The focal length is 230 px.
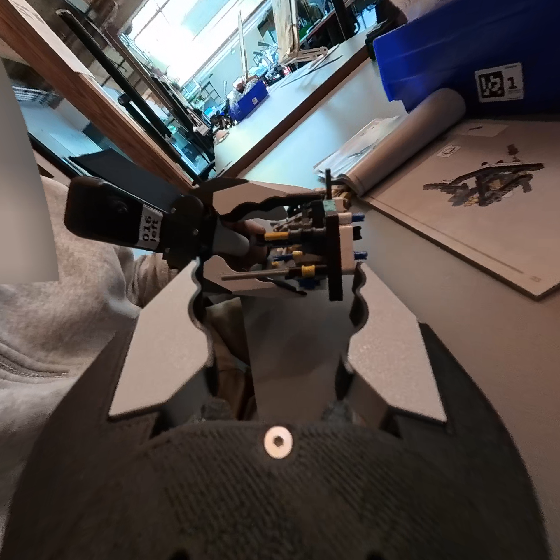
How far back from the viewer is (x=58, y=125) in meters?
4.142

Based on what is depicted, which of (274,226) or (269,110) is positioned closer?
(274,226)

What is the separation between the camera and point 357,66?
0.711m

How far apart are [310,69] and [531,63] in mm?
1248

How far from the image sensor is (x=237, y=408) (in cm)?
25.7

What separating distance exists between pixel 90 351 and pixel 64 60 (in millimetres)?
1994

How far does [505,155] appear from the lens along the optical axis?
0.190m

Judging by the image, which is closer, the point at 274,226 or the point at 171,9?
the point at 274,226

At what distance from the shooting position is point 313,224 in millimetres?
172

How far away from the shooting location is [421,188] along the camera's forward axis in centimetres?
22.4

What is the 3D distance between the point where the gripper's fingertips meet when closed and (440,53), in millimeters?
267

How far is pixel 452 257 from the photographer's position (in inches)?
6.67

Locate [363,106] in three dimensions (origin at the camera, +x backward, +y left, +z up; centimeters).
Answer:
(-46.4, -16.6, 34.4)

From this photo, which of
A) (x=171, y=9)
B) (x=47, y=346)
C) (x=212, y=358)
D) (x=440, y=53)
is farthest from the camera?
(x=171, y=9)

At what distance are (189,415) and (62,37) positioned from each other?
596.6 cm

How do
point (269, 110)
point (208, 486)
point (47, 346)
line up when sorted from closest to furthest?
point (208, 486)
point (47, 346)
point (269, 110)

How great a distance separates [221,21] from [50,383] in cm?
650.7

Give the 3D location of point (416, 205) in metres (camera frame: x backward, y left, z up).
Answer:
(-0.215, -0.125, 0.068)

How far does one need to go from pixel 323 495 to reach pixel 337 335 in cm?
14.9

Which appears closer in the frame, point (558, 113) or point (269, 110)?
point (558, 113)

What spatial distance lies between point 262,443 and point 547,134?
284 mm

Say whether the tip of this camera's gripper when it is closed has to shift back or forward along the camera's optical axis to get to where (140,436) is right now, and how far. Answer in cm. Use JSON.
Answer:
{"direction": "back", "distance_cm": 9.9}

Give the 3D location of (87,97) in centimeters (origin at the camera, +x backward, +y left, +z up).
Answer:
(-143.8, 117.6, 111.7)

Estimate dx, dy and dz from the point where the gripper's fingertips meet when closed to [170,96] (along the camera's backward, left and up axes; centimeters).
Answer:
(-122.6, 64.4, 106.3)

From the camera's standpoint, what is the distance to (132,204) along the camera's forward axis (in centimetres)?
19.9

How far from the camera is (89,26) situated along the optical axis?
3.743 m

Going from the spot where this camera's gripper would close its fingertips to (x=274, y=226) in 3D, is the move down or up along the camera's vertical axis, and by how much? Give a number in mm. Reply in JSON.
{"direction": "up", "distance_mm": 61}
